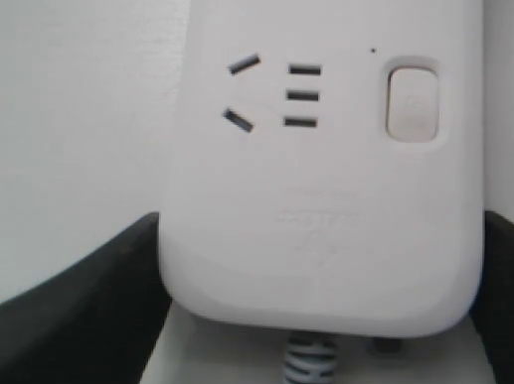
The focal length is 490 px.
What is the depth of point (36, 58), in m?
0.150
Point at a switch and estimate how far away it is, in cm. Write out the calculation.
Pixel: (412, 103)
Opposite edges: (413, 67), (413, 142)
Size in pixels = 142 - 67 = 75 px
Real size ≈ 1.7 cm
Distance = focal length * real size / size in pixels = 490 * 1.7 / 75 = 11.1 cm
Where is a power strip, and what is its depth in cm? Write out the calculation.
Pixel: (318, 209)
Opposite edges: (175, 129), (482, 129)
Size in pixels = 482 - 175 = 307 px
Real size ≈ 6.9 cm
Distance = focal length * real size / size in pixels = 490 * 6.9 / 307 = 11.0 cm
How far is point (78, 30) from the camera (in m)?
0.151
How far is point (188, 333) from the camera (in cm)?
12.9
